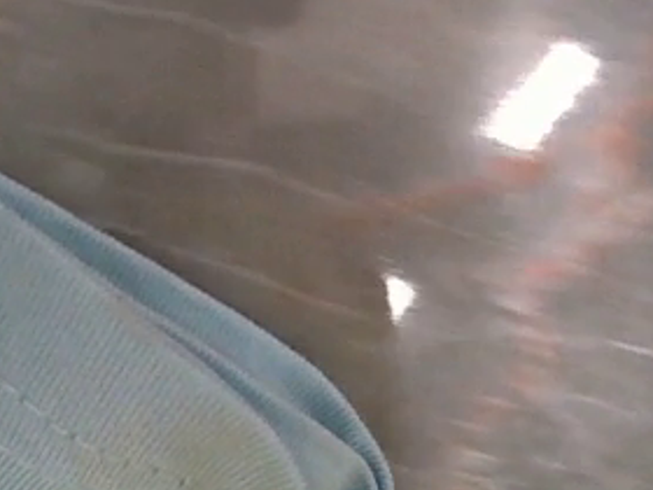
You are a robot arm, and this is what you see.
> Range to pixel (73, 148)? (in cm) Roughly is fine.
8 cm.
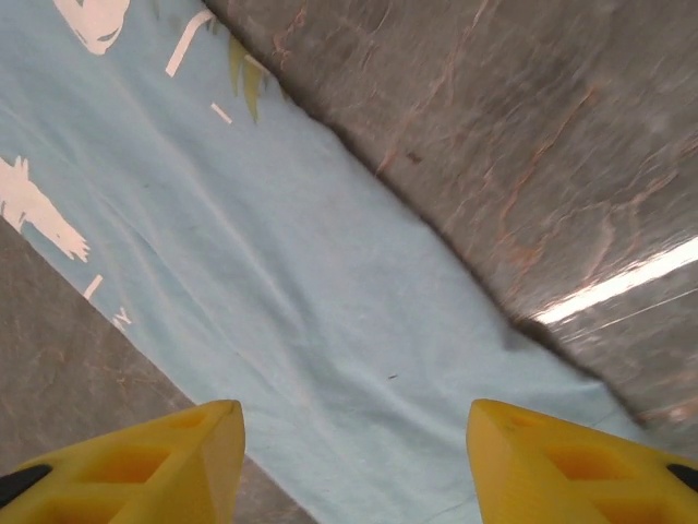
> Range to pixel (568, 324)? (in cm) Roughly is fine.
18 cm.
